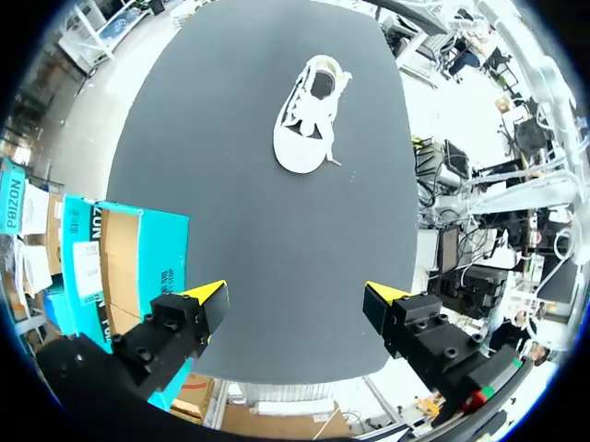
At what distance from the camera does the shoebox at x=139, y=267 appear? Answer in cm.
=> 16.0 centimetres or so.
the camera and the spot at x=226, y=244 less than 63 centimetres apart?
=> Yep.
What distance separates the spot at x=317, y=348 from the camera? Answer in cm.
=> Depth: 32.3 centimetres.
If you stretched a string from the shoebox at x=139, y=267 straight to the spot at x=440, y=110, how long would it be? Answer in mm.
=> Somewhere around 2279 millimetres.
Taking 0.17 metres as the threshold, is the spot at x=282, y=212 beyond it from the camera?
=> Yep.
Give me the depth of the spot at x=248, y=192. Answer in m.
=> The spot at x=248, y=192 sits about 0.321 metres away.
